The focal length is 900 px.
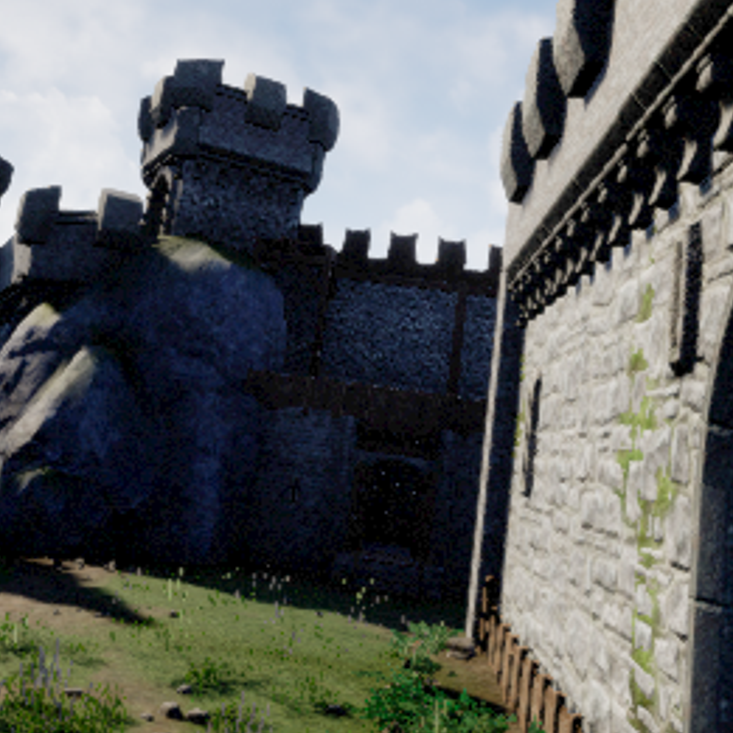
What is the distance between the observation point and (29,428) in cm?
2627

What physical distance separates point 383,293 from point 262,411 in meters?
9.46

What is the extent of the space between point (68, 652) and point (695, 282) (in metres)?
11.8

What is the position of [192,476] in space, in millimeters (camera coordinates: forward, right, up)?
(26904, -5248, -3090)

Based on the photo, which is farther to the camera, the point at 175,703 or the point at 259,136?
the point at 259,136

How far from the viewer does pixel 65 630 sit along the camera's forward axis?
16.9 meters

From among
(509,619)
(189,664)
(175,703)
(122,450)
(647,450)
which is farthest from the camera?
(122,450)

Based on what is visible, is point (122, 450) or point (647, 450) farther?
point (122, 450)

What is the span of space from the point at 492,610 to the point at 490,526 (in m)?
1.74

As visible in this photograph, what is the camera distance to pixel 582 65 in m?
12.7

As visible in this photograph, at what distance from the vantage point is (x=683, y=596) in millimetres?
8937

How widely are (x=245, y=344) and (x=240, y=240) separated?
617 cm

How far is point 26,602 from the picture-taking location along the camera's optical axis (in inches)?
737

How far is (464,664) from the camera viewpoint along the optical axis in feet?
61.3

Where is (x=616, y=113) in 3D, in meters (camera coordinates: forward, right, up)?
(11.22, 3.11, 3.23)

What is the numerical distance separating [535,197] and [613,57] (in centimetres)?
584

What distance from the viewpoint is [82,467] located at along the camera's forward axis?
25.3 m

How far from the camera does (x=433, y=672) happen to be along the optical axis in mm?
16931

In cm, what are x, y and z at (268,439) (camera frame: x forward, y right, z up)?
(2862, -319, -213)

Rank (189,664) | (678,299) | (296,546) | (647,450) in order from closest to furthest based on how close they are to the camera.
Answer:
(678,299), (647,450), (189,664), (296,546)

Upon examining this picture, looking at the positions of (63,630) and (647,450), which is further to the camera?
(63,630)

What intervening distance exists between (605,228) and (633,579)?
5113 millimetres

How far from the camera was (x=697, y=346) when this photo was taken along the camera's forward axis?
911cm
